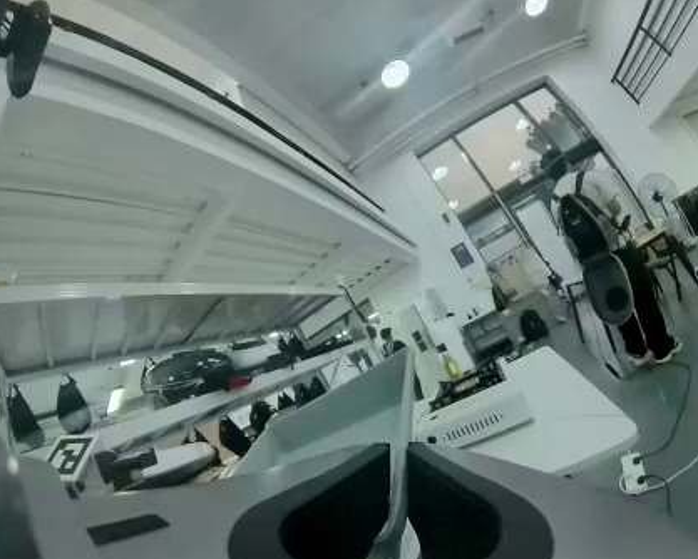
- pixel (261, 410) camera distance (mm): 1473
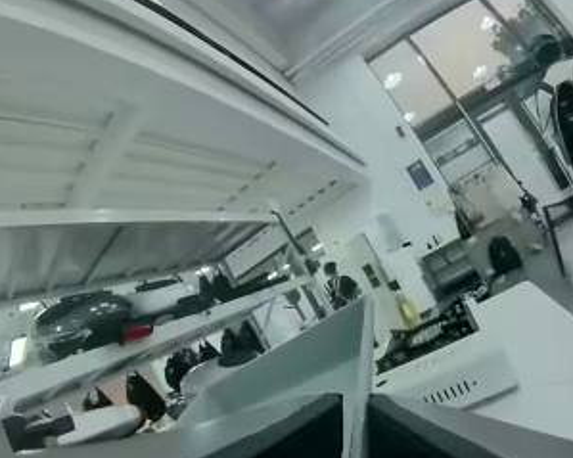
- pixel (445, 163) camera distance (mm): 4149
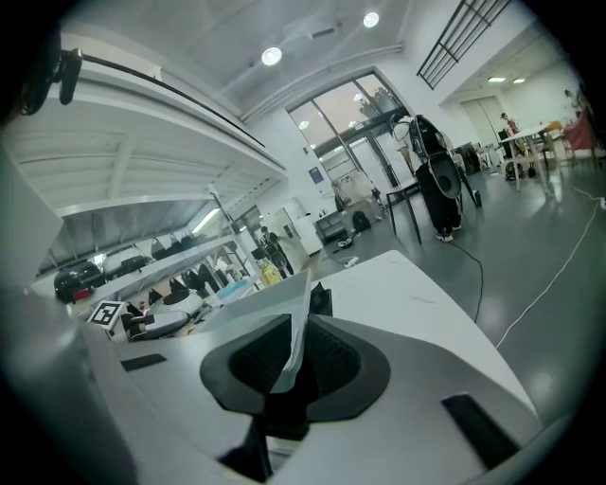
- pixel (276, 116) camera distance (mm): 3593
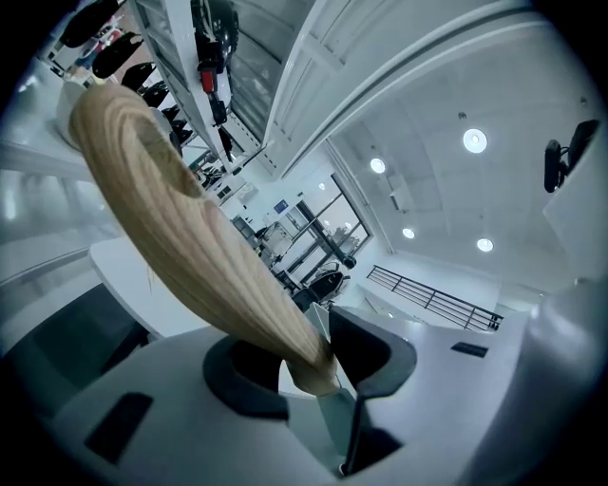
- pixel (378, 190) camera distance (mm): 5151
